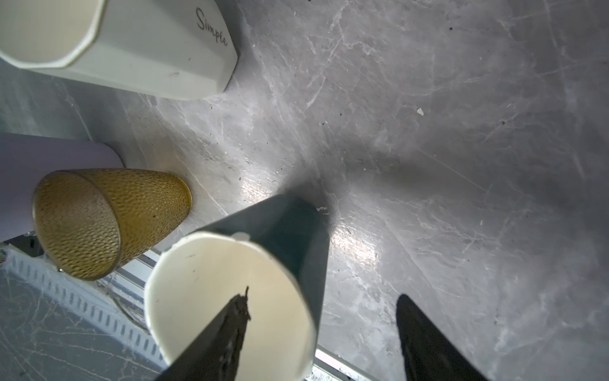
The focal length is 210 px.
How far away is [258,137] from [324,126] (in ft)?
0.200

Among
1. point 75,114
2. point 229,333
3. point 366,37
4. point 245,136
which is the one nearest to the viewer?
point 229,333

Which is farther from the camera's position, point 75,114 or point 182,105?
point 75,114

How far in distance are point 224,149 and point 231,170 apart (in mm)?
20

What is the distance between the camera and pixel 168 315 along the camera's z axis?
11.0 cm

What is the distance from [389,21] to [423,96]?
0.060 meters

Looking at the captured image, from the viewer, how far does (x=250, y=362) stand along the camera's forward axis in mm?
116

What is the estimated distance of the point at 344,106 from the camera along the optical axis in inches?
7.06

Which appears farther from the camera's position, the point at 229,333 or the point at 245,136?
the point at 245,136

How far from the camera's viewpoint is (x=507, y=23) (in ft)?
0.502

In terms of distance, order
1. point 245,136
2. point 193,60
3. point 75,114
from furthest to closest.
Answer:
point 75,114 > point 245,136 > point 193,60

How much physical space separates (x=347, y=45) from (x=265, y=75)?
73 mm

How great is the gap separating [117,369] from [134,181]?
26.6cm

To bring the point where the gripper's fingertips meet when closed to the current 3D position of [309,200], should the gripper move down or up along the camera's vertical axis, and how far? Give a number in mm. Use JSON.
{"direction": "up", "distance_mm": 36}

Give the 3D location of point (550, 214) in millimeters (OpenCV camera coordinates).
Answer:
(183, 23, 169)

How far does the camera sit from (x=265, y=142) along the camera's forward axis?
0.195 metres

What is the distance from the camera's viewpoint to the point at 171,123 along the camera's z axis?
0.207 meters

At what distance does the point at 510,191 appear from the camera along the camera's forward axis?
0.559ft

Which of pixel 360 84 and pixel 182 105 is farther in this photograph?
pixel 182 105

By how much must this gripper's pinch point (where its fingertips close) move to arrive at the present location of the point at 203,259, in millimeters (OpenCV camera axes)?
(-69, -8, 35)

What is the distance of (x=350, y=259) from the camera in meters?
0.200

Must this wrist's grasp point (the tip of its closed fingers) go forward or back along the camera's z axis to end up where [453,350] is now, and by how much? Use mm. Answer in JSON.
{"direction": "back", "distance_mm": 29}

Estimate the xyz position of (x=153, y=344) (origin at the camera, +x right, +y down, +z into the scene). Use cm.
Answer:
(-19.6, 17.7, 25.3)

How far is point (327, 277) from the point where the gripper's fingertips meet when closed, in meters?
0.117

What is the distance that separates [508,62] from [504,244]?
13.3 centimetres

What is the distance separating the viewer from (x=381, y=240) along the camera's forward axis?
193mm

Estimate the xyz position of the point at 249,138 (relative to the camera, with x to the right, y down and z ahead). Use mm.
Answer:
(-64, -39, 197)
